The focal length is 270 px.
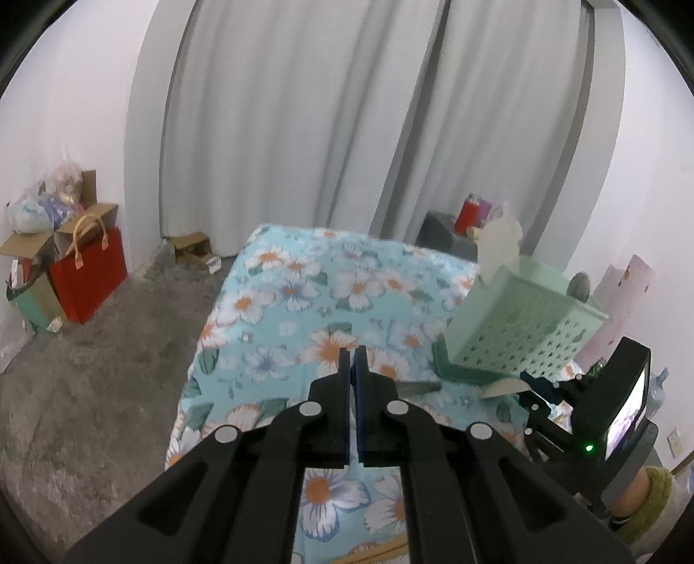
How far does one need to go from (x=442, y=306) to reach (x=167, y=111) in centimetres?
136.4

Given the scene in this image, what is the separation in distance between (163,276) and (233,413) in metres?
1.08

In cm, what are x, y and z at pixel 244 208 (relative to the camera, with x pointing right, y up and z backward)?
(-47.1, 38.6, -112.3)

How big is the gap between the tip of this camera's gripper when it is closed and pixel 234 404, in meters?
0.11

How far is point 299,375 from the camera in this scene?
0.709 ft

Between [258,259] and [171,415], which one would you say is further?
[171,415]

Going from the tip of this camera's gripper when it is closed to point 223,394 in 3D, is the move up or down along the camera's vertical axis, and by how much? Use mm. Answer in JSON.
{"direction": "down", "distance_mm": 48}

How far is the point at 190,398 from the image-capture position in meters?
0.18

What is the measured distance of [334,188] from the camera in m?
1.13

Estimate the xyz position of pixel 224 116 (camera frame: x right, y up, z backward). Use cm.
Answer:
(-52.2, 74.7, -87.1)

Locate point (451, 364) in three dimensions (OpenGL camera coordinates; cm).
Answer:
(11.1, -7.7, -26.2)

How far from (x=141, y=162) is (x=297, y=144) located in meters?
0.68

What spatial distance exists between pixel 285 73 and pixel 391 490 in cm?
124.8

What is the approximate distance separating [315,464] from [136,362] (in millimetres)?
870

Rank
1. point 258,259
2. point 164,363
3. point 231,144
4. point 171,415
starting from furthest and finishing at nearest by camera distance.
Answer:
point 231,144 → point 164,363 → point 171,415 → point 258,259

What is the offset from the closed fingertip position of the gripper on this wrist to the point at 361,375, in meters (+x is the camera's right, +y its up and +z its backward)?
(0.005, 0.004, 0.036)

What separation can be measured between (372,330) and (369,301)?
0.05m

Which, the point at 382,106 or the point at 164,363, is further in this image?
the point at 382,106

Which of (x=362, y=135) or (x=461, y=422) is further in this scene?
(x=362, y=135)

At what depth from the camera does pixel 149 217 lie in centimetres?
95.4

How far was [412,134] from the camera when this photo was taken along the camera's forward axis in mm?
952

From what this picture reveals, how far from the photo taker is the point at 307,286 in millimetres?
321

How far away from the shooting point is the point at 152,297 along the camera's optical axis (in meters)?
0.85

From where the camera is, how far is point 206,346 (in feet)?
0.75

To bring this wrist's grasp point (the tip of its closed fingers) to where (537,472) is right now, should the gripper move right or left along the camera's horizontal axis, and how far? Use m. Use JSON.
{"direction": "right", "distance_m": 0.048}

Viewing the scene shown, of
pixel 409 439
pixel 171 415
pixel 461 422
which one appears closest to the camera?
pixel 409 439

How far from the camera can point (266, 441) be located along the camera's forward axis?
6.0cm
